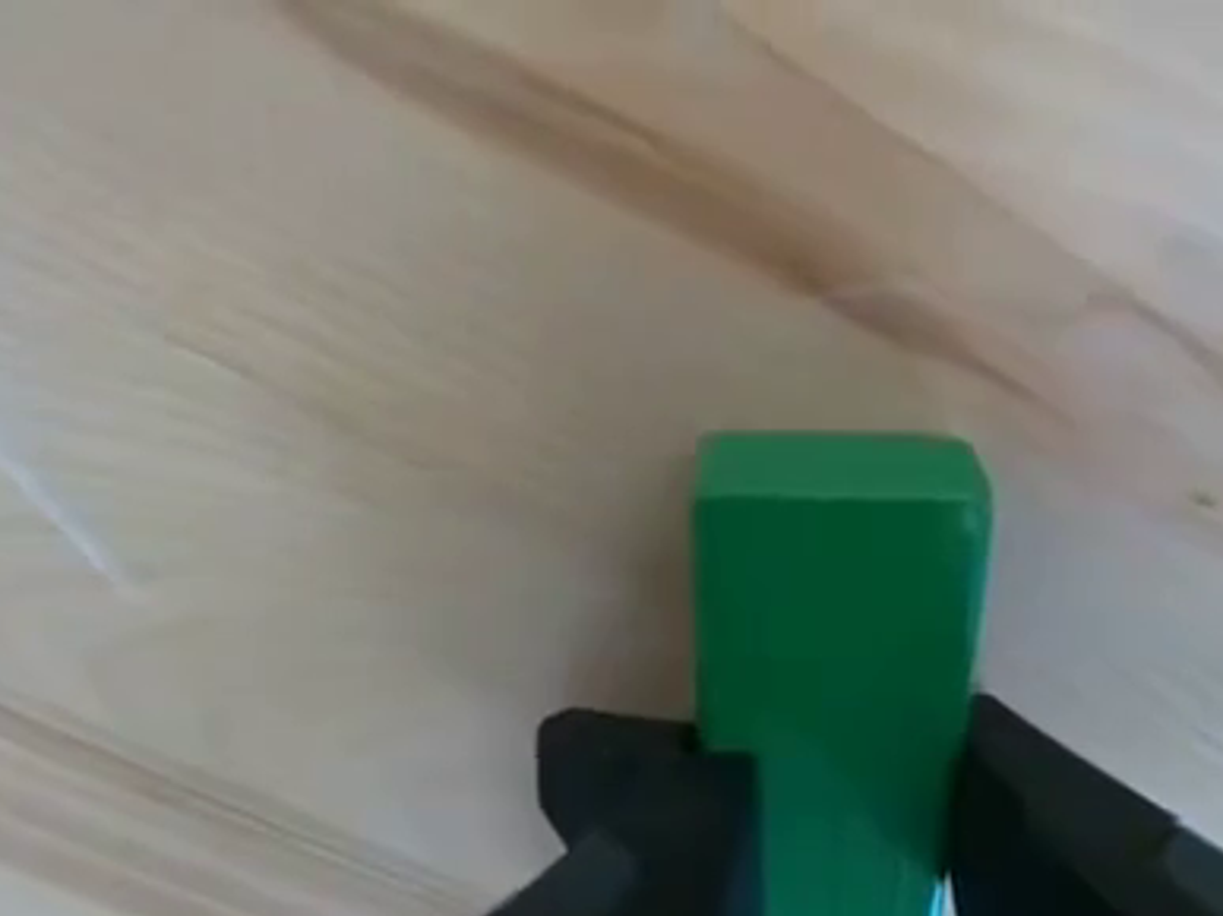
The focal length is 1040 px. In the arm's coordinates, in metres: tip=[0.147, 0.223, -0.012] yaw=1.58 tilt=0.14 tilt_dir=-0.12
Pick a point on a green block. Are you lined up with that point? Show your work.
Green block: pixel (835, 636)
Where the gripper would land: (868, 747)
Gap right in the picture ≈ -0.005 m
Gap up in the picture ≈ 0.024 m
Picture right, in the arm's axes = (cos(yaw), sin(yaw)) = (cos(1.58), sin(1.58)) = (-0.009, 1.000)
Picture up, in the arm's axes = (-sin(yaw), cos(yaw)) = (-1.000, -0.009)
Move = gap right × picture right + gap up × picture up = -0.005 × (-0.009, 1.000) + 0.024 × (-1.000, -0.009) = (-0.024, -0.005) m
New position = tip + move = (0.147, 0.223) + (-0.024, -0.005) = (0.123, 0.218) m
Length of the move = √((-0.024)² + (-0.005)²) = 0.025 m
Lined up (within 0.02 m)? 0.025 ≥ 0.02, so no
